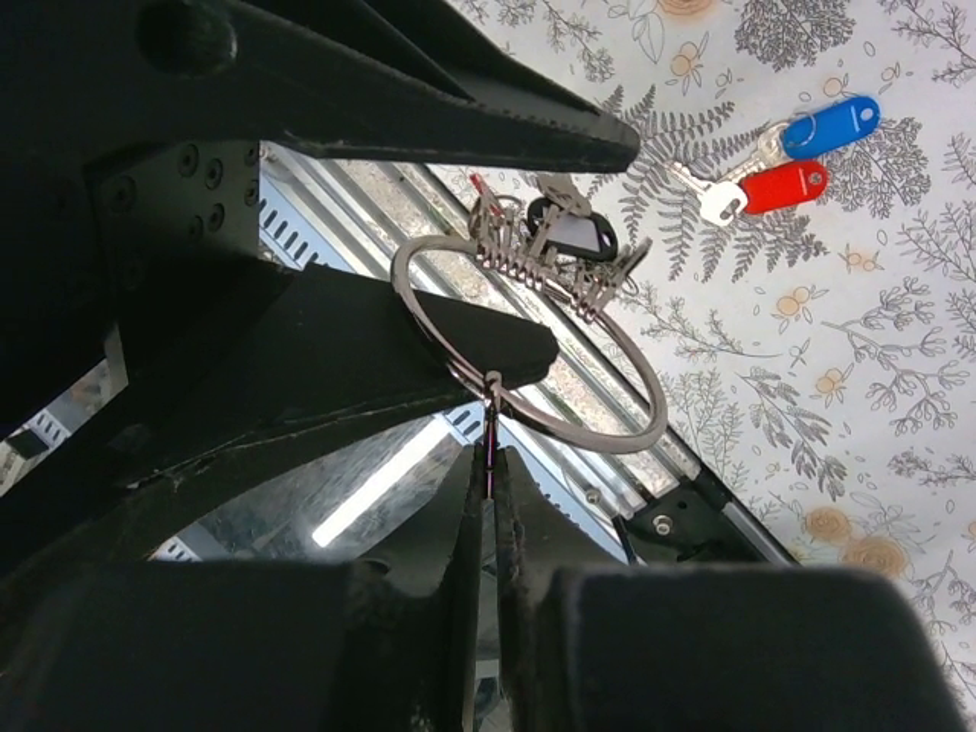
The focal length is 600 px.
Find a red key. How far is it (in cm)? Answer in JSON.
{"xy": [784, 186], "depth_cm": 33.1}
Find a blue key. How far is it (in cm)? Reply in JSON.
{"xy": [845, 122], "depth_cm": 31.6}
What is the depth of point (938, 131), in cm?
31.4
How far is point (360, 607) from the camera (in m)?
0.03
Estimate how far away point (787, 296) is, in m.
0.36
